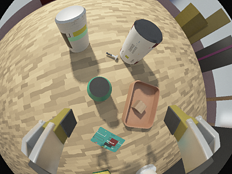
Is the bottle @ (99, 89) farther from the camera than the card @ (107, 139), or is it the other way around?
The card is more distant.
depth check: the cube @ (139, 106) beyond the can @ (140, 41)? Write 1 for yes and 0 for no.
1
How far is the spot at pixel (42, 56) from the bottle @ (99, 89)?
They're about 25 centimeters apart.
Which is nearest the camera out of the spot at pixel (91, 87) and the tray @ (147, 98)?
The spot at pixel (91, 87), by the look of it.
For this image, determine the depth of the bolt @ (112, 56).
22 centimeters.
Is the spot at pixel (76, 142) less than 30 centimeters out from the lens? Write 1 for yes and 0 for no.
1
